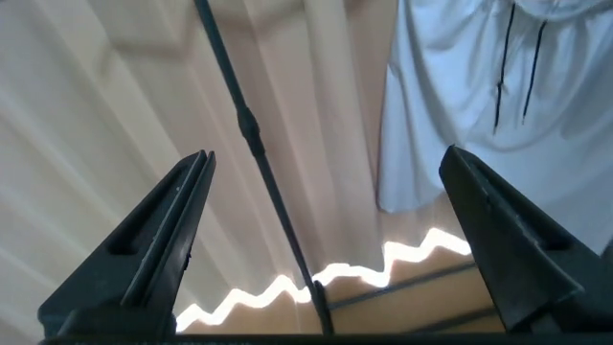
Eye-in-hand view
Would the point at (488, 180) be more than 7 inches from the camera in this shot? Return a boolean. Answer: False
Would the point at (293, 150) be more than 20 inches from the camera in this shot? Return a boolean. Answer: True
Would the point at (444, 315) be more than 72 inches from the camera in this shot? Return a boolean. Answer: False
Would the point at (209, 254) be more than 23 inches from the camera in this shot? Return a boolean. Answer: True
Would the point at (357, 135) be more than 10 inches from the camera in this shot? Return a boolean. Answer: True
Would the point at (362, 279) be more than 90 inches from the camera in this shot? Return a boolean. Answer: False
